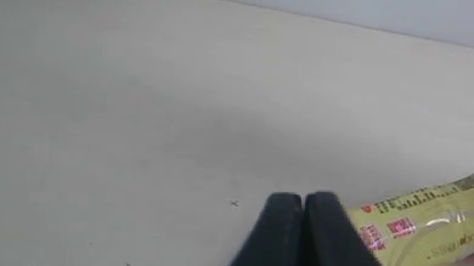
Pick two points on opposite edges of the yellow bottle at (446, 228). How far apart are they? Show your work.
Real span ≈ 5.8 cm
Endpoints: (433, 186), (456, 260)
Apparent span = √((456 − 433)² + (260 − 186)²) = 77 px
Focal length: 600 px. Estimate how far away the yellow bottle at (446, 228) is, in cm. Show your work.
Distance from the camera = focal length × real span ÷ apparent span = 600 × 5.8 ÷ 77 = 45.2 cm
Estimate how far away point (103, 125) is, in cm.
67.6
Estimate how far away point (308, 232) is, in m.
0.098
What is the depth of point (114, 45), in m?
0.837
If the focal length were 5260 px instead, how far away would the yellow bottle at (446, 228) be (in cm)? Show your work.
Distance from the camera = focal length × real span ÷ apparent span = 5260 × 5.8 ÷ 77 = 396.2 cm
